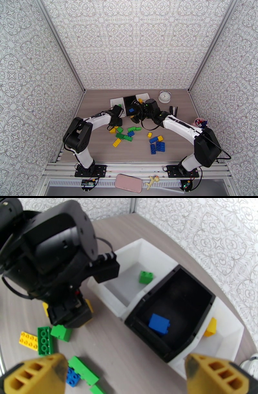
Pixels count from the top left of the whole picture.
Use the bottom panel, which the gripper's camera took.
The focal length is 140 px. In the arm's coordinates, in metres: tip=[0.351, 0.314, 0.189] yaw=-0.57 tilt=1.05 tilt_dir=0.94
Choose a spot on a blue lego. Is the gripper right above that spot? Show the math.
Blue lego: at (159, 323)
Spot straight below the gripper: (120, 370)
Error right in the image ~ 0.075 m
Error up in the image ~ 0.092 m
Image right, in the arm's axes = (cos(yaw), sin(yaw)) = (cos(-0.57), sin(-0.57)) = (0.842, -0.540)
Image up, in the arm's axes = (-sin(yaw), cos(yaw)) = (0.540, 0.842)
Move = error right * image right + error up * image up = 0.075 * (0.842, -0.540) + 0.092 * (0.540, 0.842) = (0.113, 0.037) m
Target = tip + move = (0.351, 0.314) + (0.113, 0.037) = (0.464, 0.351) m
Length of the move = sqrt(0.113**2 + 0.037**2) = 0.119 m
Lined up (within 0.02 m)? 0.119 >= 0.02, so no
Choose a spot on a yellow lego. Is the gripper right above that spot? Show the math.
Yellow lego: at (211, 327)
Spot straight below the gripper: (120, 370)
Error right in the image ~ 0.212 m
Error up in the image ~ 0.077 m
Image right, in the arm's axes = (cos(yaw), sin(yaw)) = (cos(-0.57), sin(-0.57)) = (0.842, -0.540)
Image up, in the arm's axes = (-sin(yaw), cos(yaw)) = (0.540, 0.842)
Move = error right * image right + error up * image up = 0.212 * (0.842, -0.540) + 0.077 * (0.540, 0.842) = (0.220, -0.050) m
Target = tip + move = (0.351, 0.314) + (0.220, -0.050) = (0.571, 0.264) m
Length of the move = sqrt(0.220**2 + (-0.050)**2) = 0.226 m
Lined up (within 0.02 m)? 0.226 >= 0.02, so no
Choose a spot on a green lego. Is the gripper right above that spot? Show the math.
Green lego: at (146, 277)
Spot straight below the gripper: (120, 370)
Error right in the image ~ 0.059 m
Error up in the image ~ 0.214 m
Image right, in the arm's axes = (cos(yaw), sin(yaw)) = (cos(-0.57), sin(-0.57)) = (0.842, -0.540)
Image up, in the arm's axes = (-sin(yaw), cos(yaw)) = (0.540, 0.842)
Move = error right * image right + error up * image up = 0.059 * (0.842, -0.540) + 0.214 * (0.540, 0.842) = (0.165, 0.148) m
Target = tip + move = (0.351, 0.314) + (0.165, 0.148) = (0.516, 0.462) m
Length of the move = sqrt(0.165**2 + 0.148**2) = 0.222 m
Lined up (within 0.02 m)? 0.222 >= 0.02, so no
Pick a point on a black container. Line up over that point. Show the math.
Black container: at (196, 294)
Spot straight below the gripper: (120, 370)
Error right in the image ~ 0.178 m
Error up in the image ~ 0.157 m
Image right, in the arm's axes = (cos(yaw), sin(yaw)) = (cos(-0.57), sin(-0.57)) = (0.842, -0.540)
Image up, in the arm's axes = (-sin(yaw), cos(yaw)) = (0.540, 0.842)
Move = error right * image right + error up * image up = 0.178 * (0.842, -0.540) + 0.157 * (0.540, 0.842) = (0.235, 0.036) m
Target = tip + move = (0.351, 0.314) + (0.235, 0.036) = (0.586, 0.350) m
Length of the move = sqrt(0.235**2 + 0.036**2) = 0.238 m
Lined up before the move (within 0.02 m)? 0.238 >= 0.02, so no
